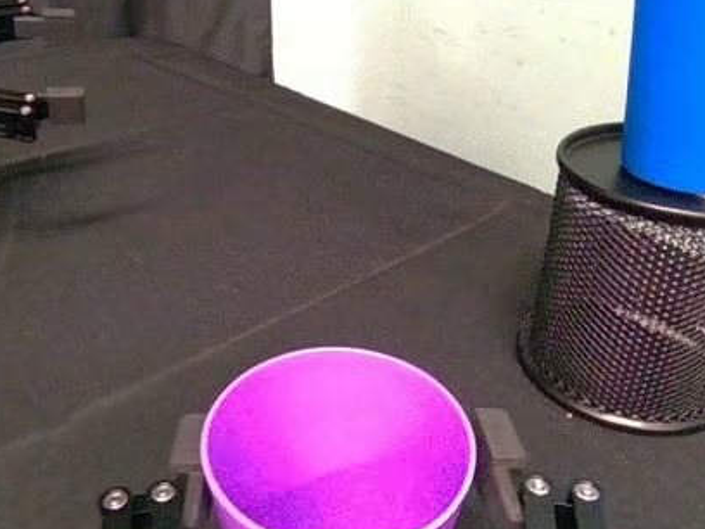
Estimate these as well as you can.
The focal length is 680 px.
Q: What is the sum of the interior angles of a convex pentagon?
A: 540 degrees
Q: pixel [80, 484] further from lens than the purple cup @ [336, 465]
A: Yes
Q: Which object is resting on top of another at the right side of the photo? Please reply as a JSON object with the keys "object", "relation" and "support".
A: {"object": "blue cylindrical object", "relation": "on", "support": "black mesh container"}
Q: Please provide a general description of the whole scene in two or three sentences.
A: A bright purple cup sits between two dark gripper fingers at the bottom of the view, above a surface covered in black cloth. To the right, a blue cylindrical object rests on a black mesh container, and a pale wall is visible behind. Parts of another dark mechanical device appear at the upper left edge.
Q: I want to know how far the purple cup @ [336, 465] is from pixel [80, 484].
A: ~12.0 cm
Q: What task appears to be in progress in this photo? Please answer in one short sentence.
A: A gripper appears to be grasping a purple cup.
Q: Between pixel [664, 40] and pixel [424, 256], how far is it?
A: ~19.0 cm
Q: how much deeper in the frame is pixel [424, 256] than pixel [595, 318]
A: ~12.3 cm
